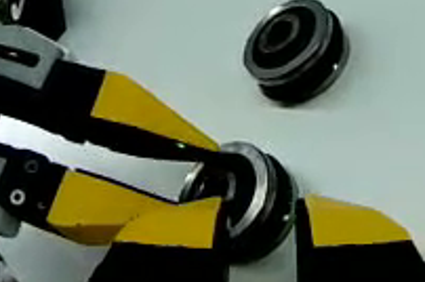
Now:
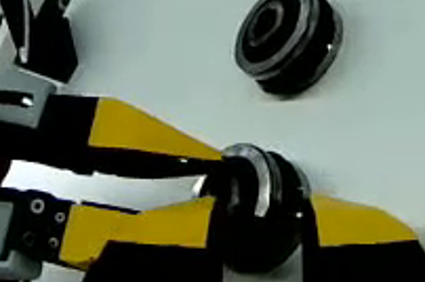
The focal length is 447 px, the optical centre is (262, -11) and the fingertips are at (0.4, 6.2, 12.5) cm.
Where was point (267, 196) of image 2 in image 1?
[262, 195]
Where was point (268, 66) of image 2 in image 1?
[276, 74]
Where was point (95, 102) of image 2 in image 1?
[102, 74]
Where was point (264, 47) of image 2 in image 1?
[274, 55]
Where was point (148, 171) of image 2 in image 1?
[143, 150]
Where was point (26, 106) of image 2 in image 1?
[31, 66]
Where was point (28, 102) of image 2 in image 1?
[33, 62]
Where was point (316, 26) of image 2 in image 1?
[328, 45]
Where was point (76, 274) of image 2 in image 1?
[60, 243]
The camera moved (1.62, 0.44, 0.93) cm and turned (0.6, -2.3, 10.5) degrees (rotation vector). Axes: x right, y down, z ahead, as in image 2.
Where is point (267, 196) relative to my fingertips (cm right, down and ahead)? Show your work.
Match in image 1: (262, 195)
Lens distortion: large, but it has little effect on this depth
Corrected for the turn = (262, 195) rotated by (-0.6, 2.3, -10.5) degrees = (318, 196)
Disparity in x = 318 - 267 = 51 px
Pixels from centre = 318 - 262 = 56 px
Depth = (focal length · move right - pixels from centre · move ahead) / disparity = (447 · 1.62 - 56 · 0.93) / 51 = (724.14 - 52.08) / 51 = 672.06 / 51 = 13.2 cm
Right of the camera ≈ 0.1 cm
Down from the camera ≈ 6.6 cm
Offset = (right, down, depth) - fingertips = (0.1, 6.6, 13.2) - (0.4, 6.2, 12.5) = (-0.3, 0.4, 0.7) cm
Between the fingers? maybe
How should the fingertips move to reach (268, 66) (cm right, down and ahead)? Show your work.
Match in image 1: (276, 74)
Lens distortion: small
Corrected for the turn = (276, 74) rotated by (-0.6, 2.3, -10.5) degrees = (310, 73)
Disparity in x = 310 - 268 = 42 px
Pixels from centre = 310 - 262 = 48 px
Depth = (focal length · move right - pixels from centre · move ahead) / disparity = (447 · 1.62 - 48 · 0.93) / 42 = (724.14 - 44.64) / 42 = 679.5 / 42 = 16.2 cm
Right of the camera = (x - centre x) · depth / focal length = (268 - 262) · 16.2 / 447 = 0.2 cm
Down from the camera = (y - centre y) · depth / focal length = (66 - (-11)) · 16.2 / 447 = 2.8 cm
Offset = (right, down, depth) - fingertips = (0.2, 2.8, 16.2) - (0.4, 6.2, 12.5) = (-0.2, -3.4, 3.7) cm
Between the fingers? no
